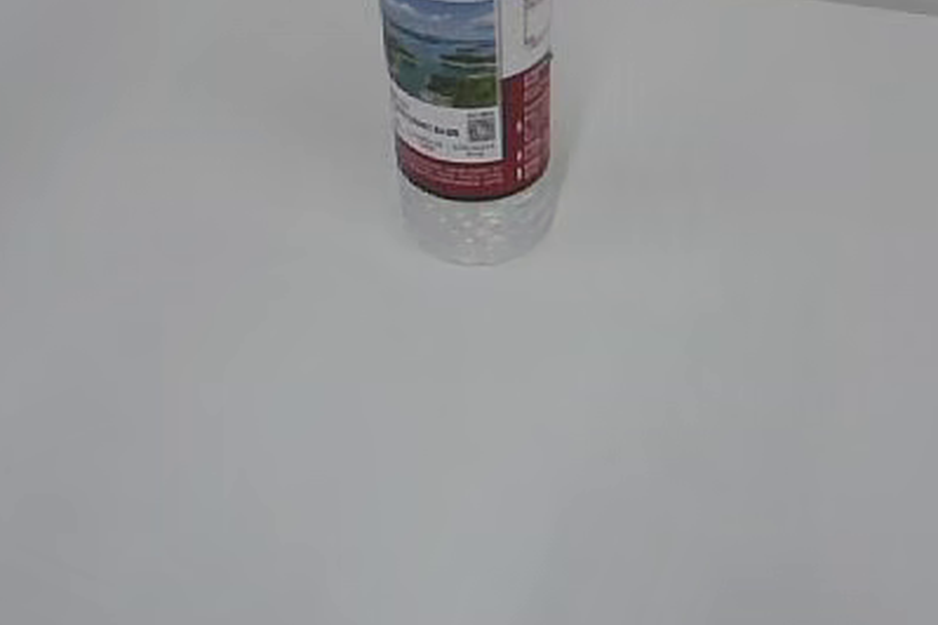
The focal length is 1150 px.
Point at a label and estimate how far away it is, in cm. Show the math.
Position in the image: (466, 48)
Edge pixels: (391, 84), (549, 79)
Span in the image = √((549 − 391)² + (84 − 79)²) = 158 px
Real span ≈ 5.8 cm
Distance = focal length × real span / span in the image = 1150 × 5.8 / 158 = 42.2 cm
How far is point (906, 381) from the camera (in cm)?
45.1
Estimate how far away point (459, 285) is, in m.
0.478
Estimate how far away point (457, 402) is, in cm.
43.7
